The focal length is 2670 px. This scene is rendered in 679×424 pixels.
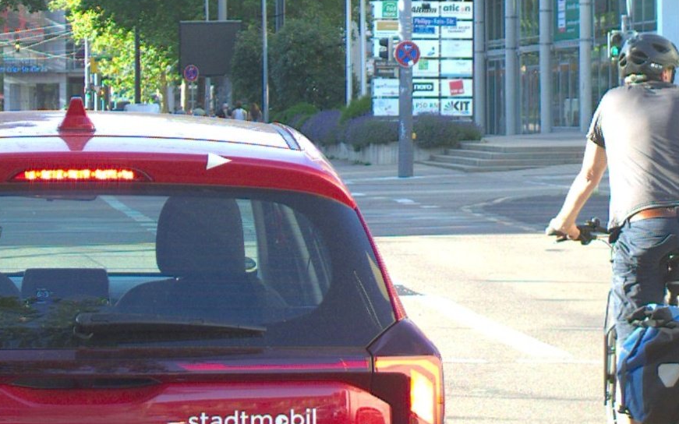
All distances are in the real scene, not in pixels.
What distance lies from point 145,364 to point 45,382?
0.20 meters

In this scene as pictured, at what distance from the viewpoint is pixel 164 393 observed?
5.12 meters

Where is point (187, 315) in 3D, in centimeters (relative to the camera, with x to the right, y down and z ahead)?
(-30, 20, 519)

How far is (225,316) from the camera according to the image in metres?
5.16

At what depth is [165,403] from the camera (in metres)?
5.12

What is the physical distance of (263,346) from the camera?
203 inches

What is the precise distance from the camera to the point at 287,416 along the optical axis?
5.15 metres

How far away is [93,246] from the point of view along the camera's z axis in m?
5.25

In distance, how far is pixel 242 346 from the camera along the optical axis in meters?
5.16

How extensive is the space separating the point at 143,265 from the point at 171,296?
12cm

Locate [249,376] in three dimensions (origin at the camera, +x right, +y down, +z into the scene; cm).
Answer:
(-17, 32, 521)

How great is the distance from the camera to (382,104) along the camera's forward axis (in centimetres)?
7314

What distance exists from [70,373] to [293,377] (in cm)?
45

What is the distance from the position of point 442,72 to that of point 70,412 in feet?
210

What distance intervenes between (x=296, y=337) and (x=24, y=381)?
1.88 ft

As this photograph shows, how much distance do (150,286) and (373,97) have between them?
225ft

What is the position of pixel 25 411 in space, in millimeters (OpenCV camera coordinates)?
(-595, 377, 5058)

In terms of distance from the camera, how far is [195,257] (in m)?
5.27
